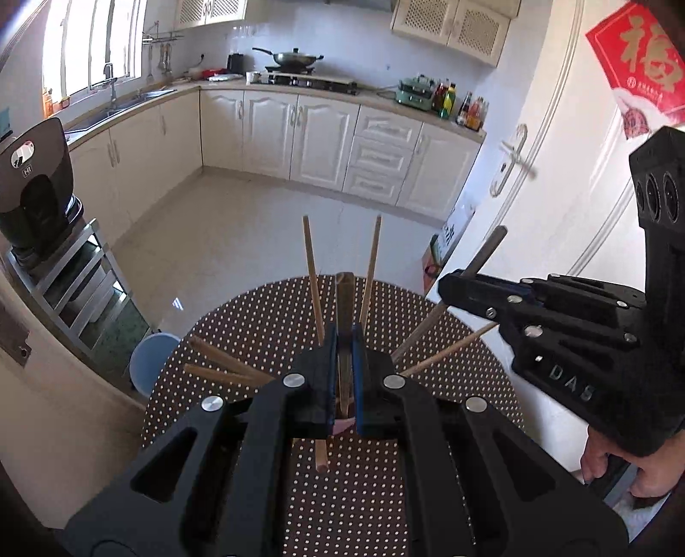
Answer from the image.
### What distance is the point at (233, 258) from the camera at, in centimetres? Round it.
132 centimetres

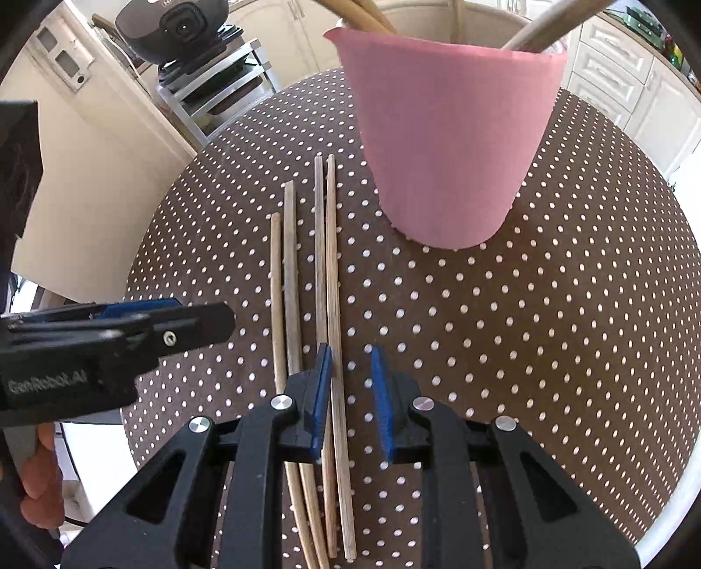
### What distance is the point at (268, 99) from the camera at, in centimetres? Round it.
22 centimetres

